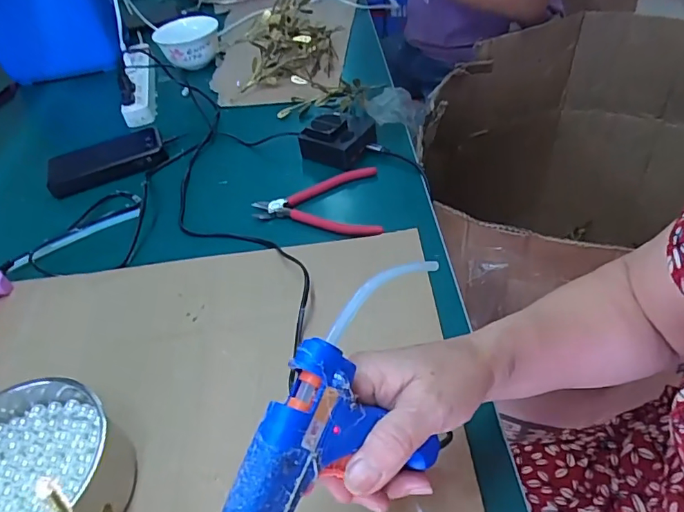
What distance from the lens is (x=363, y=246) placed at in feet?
1.65

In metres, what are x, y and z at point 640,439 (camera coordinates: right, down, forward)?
(0.264, 0.163, 0.422)

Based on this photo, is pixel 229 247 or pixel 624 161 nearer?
pixel 229 247

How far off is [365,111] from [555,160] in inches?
24.71

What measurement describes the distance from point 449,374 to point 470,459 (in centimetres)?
11.2

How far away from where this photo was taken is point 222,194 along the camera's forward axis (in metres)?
0.62

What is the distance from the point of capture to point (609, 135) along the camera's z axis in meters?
1.05

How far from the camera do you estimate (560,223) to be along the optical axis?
1153mm

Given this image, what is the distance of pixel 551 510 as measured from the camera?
1.373ft

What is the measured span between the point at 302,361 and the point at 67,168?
62.6cm

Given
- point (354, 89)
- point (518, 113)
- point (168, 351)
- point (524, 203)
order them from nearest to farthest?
point (168, 351) < point (354, 89) < point (518, 113) < point (524, 203)

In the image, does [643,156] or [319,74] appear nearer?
[319,74]

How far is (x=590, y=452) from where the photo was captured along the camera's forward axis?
0.45 m

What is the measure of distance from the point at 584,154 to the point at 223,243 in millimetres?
886

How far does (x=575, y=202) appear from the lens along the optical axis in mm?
1122

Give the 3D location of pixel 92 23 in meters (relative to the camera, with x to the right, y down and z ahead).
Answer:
(-0.508, -0.474, 0.971)

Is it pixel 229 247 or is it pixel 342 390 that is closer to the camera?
pixel 342 390

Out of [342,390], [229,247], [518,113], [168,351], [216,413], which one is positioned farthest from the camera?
[518,113]

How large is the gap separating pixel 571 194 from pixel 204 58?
863 mm

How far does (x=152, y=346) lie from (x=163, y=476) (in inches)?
4.79

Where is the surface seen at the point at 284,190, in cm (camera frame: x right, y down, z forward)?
(-7.3, -8.3, 60.8)

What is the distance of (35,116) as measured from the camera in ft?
3.43

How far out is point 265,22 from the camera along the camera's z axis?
87.2cm
